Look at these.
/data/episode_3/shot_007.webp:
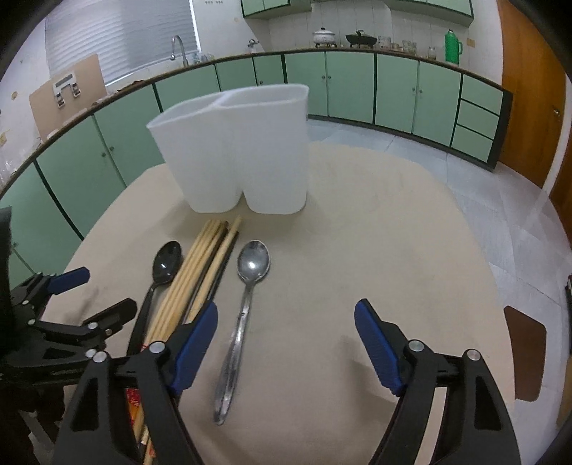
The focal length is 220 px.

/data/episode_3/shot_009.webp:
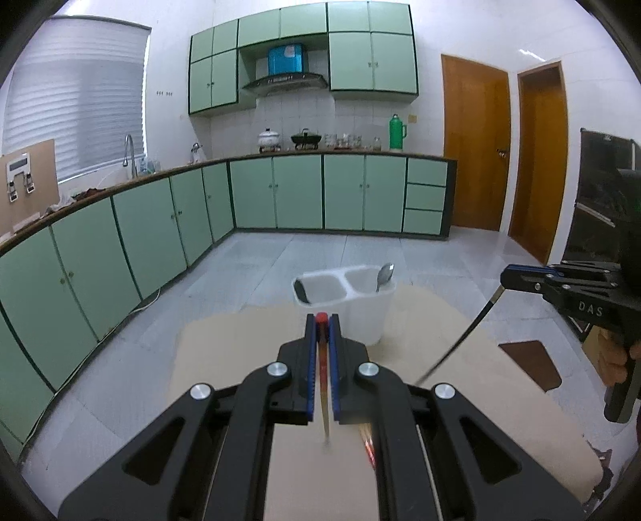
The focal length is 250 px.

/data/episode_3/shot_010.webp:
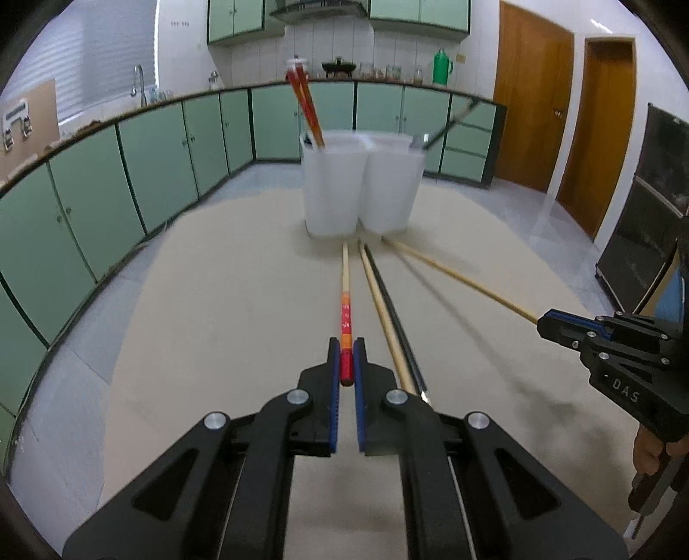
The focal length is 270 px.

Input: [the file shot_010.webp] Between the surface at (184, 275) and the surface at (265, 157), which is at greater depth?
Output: the surface at (265, 157)
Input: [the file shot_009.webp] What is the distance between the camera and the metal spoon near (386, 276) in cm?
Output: 37.2 cm
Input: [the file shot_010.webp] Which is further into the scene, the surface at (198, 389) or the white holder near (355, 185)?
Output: the white holder near (355, 185)
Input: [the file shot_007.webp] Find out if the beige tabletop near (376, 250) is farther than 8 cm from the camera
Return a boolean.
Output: true
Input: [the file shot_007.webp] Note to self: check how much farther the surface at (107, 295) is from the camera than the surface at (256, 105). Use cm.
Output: 4.9 cm
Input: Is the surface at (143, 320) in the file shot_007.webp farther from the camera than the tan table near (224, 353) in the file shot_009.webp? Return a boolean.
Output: false
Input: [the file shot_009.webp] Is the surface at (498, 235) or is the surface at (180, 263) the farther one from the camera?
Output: the surface at (498, 235)
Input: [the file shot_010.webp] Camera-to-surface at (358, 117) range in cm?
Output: 181.9 cm
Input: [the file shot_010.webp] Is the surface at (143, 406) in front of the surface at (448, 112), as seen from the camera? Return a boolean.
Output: true
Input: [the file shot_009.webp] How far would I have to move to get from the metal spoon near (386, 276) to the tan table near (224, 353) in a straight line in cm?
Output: 30.2 cm
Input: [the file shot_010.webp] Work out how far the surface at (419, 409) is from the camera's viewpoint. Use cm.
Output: 7.1 cm
